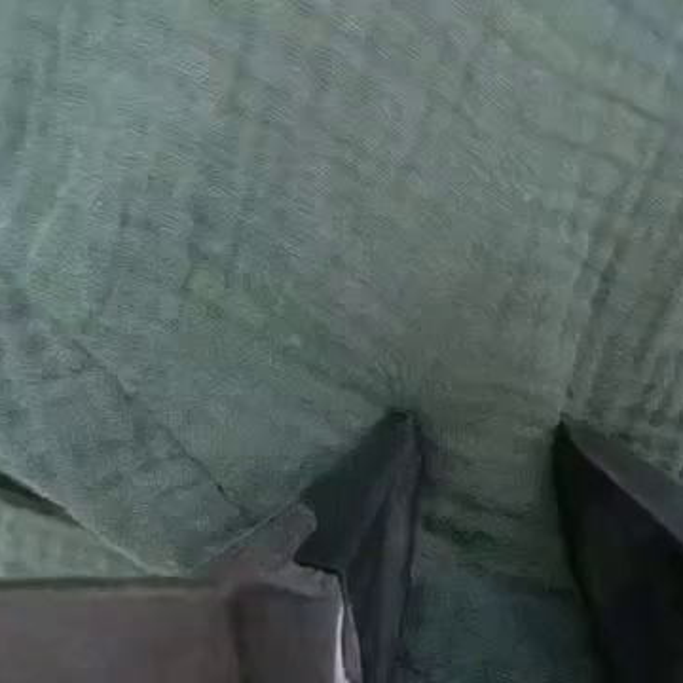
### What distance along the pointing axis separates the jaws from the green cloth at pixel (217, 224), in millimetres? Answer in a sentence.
Looking down the gripper's axis, the fingertips are behind the green cloth at pixel (217, 224) by 10 mm.

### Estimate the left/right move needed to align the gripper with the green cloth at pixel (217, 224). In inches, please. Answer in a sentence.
Centering the tool tip on the green cloth at pixel (217, 224) calls for a sideways translation of 1.8 in to the left.

